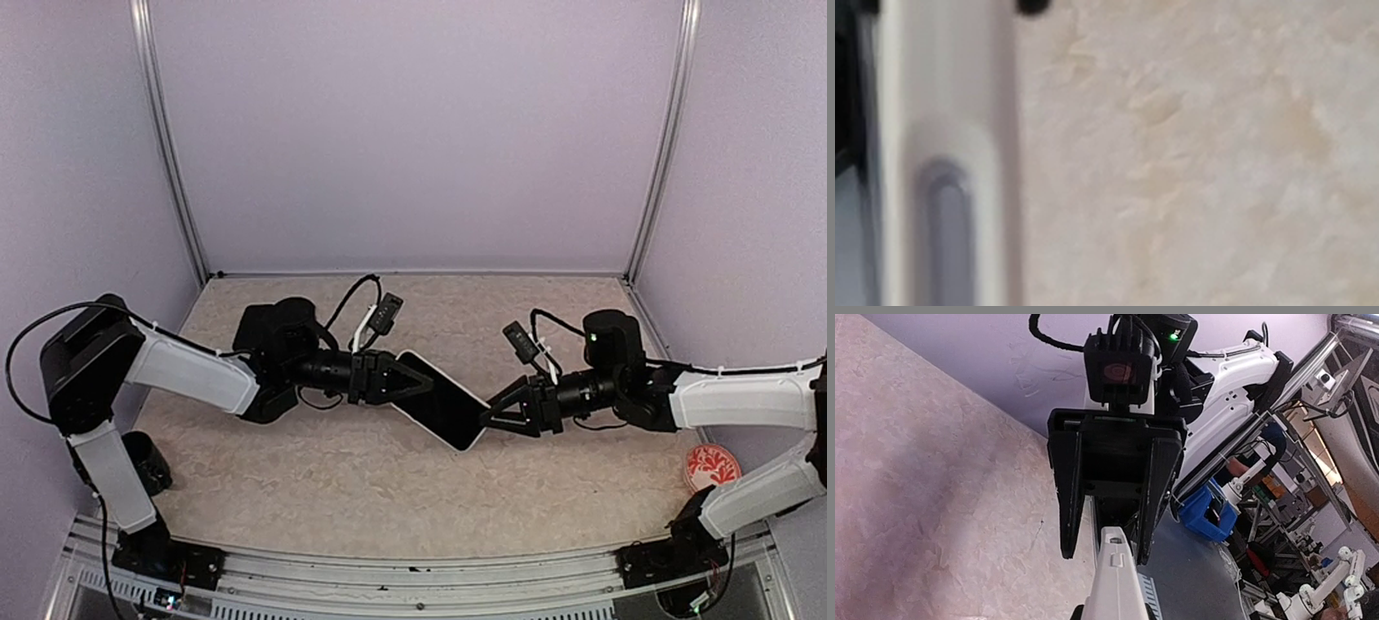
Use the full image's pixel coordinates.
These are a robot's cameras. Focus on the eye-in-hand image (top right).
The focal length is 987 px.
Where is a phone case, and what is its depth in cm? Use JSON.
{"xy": [946, 269], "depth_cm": 8.3}
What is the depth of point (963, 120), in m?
0.085
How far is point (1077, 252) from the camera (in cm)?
37.5
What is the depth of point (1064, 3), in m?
0.484
